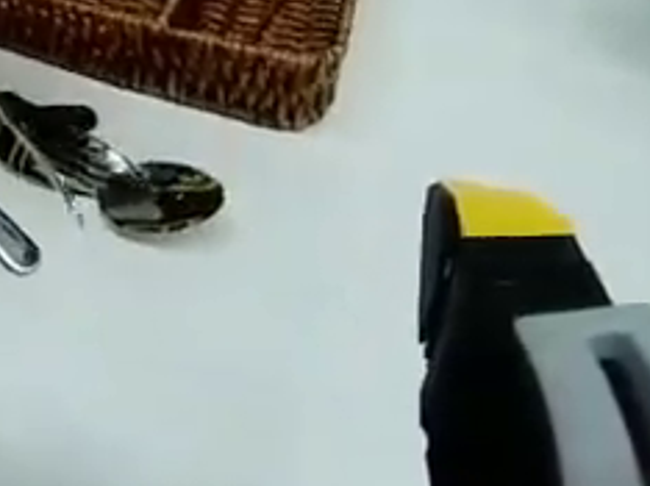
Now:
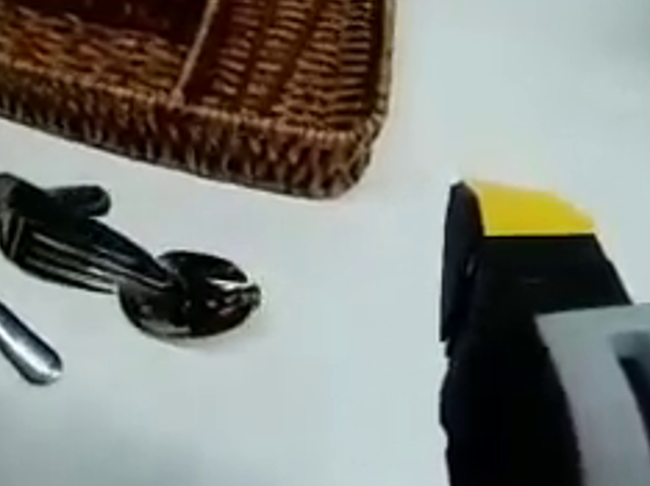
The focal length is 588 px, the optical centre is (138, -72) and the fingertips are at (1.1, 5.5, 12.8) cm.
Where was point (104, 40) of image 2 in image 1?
out of view
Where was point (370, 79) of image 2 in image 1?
[337, 24]
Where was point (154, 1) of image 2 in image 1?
out of view
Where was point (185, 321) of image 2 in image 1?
[156, 212]
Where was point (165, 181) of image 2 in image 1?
[148, 107]
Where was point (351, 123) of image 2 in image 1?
[314, 53]
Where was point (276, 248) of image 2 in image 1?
[245, 167]
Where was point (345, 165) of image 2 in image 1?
[309, 92]
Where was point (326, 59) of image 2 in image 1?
[300, 17]
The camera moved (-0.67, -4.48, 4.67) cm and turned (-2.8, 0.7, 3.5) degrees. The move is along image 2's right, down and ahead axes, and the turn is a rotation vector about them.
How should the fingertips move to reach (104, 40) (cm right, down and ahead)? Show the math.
Same point in image 1: out of view, so can't triangulate
Depth by eye ≈ 35.7 cm
Right of the camera = (x − centre x) × depth ÷ focal length = (104 − 138) × 35.7 ÷ 588 = -2.1 cm
Down from the camera = (y − centre y) × depth ÷ focal length = (40 − (-72)) × 35.7 ÷ 588 = 6.8 cm
Offset = (right, down, depth) − fingertips = (-2.1, 6.8, 35.7) − (1.1, 5.5, 12.8) = (-3.2, 1.3, 22.9) cm
Between the fingers? no
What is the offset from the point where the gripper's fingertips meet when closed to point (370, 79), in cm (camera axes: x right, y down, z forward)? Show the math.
Same point in image 1: (337, 24)
Lens distortion: too large to triangulate
Depth by eye ≈ 28.6 cm
Right of the camera ≈ 12.2 cm
Down from the camera ≈ 8.0 cm
Offset = (right, down, depth) − fingertips = (12.2, 8.0, 28.6) − (1.1, 5.5, 12.8) = (11.1, 2.5, 15.8) cm
Between the fingers? no
